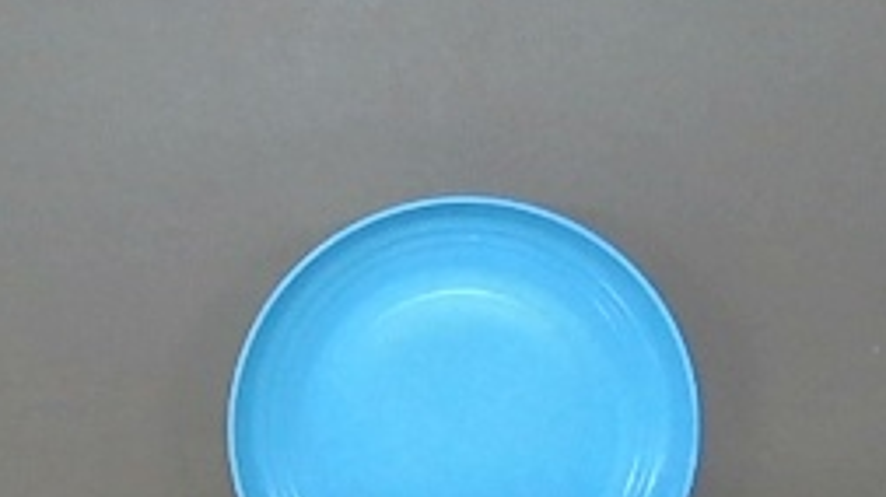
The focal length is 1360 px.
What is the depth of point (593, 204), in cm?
58.1
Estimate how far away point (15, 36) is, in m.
0.58
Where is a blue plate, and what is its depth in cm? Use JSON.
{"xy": [467, 383], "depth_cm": 58.7}
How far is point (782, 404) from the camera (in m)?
0.59
